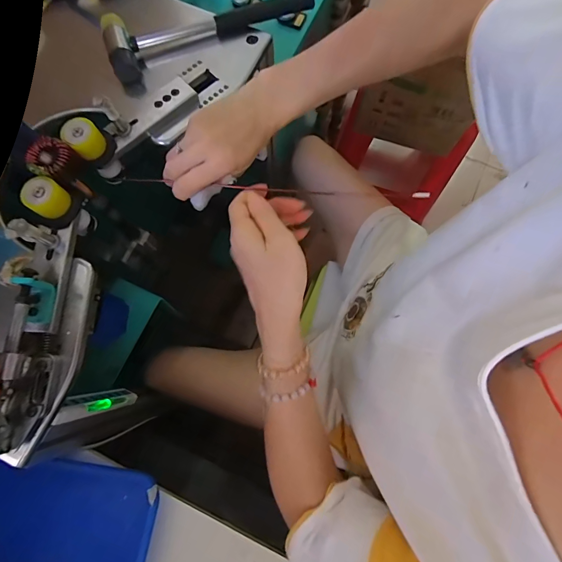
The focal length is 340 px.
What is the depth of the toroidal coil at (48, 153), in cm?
33.3
